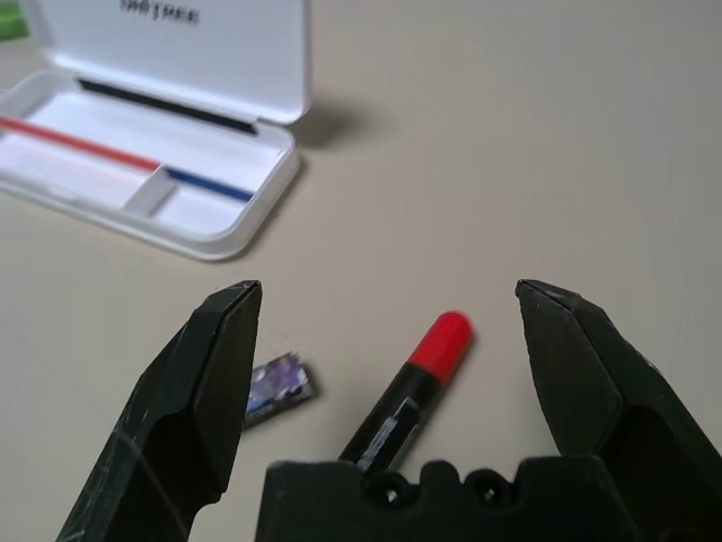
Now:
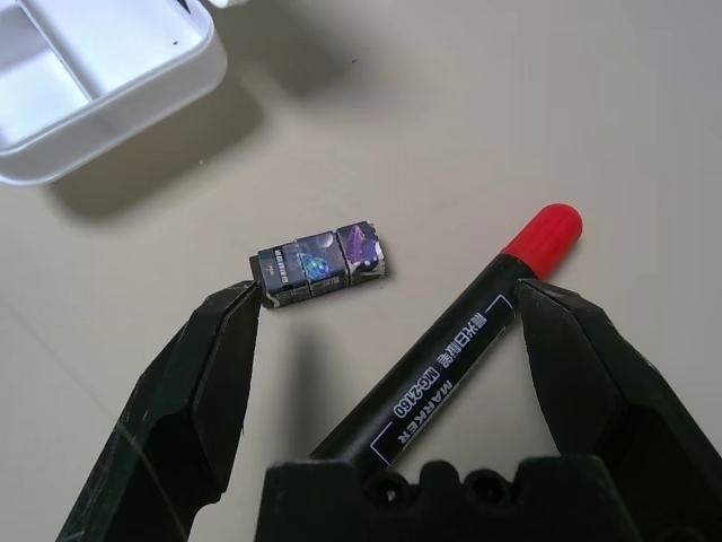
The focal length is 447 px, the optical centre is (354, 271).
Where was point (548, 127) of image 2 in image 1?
[437, 248]
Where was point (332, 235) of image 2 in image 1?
[263, 369]
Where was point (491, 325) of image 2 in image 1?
[402, 426]
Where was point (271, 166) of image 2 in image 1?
hidden
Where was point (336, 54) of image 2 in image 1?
[261, 214]
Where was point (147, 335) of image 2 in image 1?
hidden
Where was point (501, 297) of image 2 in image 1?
[408, 400]
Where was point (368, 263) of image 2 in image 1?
[293, 389]
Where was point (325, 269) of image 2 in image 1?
[260, 399]
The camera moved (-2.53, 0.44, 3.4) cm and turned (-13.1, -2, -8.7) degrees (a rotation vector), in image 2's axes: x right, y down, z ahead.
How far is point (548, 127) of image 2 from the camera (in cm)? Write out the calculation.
Same point in image 1: (437, 248)
Lens distortion: small
Corrected for the turn = (437, 248) rotated by (13.1, 2, 8.7) degrees = (467, 157)
Disparity in x = 467 - 548 = -81 px
Pixels from centre = 467 - 354 = 113 px
Depth = (focal length · move right - pixels from centre · move ahead) / disparity = (447 · (-2.53) - 113 · 3.4) / (-81) = (-1130.91 - 384.2) / (-81) = -1515.11 / (-81) = 18.7 cm
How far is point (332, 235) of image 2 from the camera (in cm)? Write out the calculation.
Same point in image 1: (263, 369)
Lens distortion: small
Corrected for the turn = (263, 369) rotated by (13.1, 2, 8.7) degrees = (275, 252)
Disparity in x = 275 - 332 = -57 px
Pixels from centre = 275 - 354 = -79 px
Depth = (focal length · move right - pixels from centre · move ahead) / disparity = (447 · (-2.53) - (-79) · 3.4) / (-57) = (-1130.91 - (-268.6)) / (-57) = -862.31 / (-57) = 15.1 cm
